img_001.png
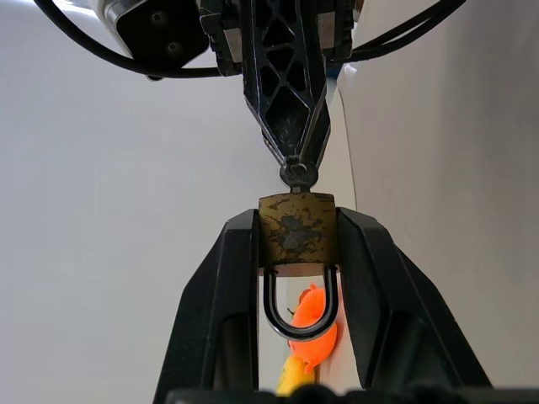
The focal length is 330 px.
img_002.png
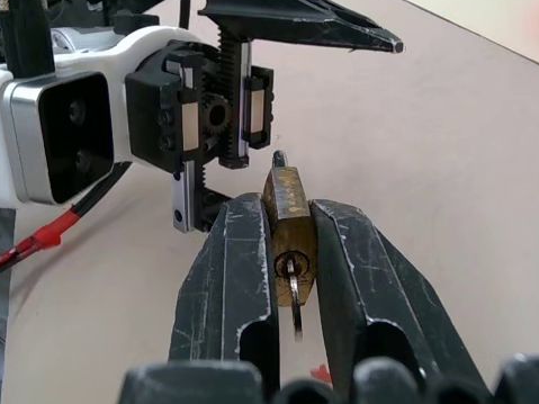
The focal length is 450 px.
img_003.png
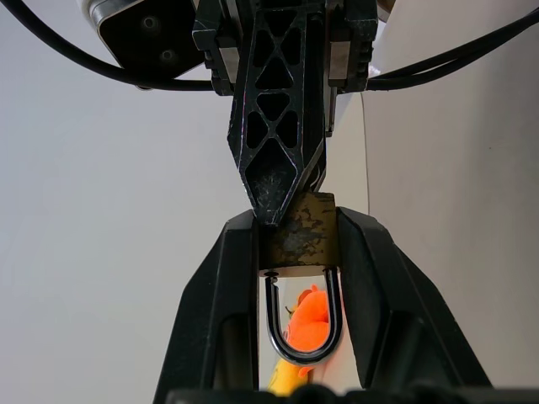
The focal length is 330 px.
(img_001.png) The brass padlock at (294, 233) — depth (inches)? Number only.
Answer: 4
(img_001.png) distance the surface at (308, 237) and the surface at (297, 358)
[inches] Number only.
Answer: 15
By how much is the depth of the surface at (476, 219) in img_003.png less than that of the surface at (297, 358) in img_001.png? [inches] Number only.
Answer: 8
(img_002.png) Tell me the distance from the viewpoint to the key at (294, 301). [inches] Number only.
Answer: 4
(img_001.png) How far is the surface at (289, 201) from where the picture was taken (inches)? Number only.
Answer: 4
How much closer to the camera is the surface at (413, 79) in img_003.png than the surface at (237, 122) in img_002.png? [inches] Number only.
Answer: 2
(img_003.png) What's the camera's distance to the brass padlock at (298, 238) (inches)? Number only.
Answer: 4
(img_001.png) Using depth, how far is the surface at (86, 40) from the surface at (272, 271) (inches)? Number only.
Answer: 6
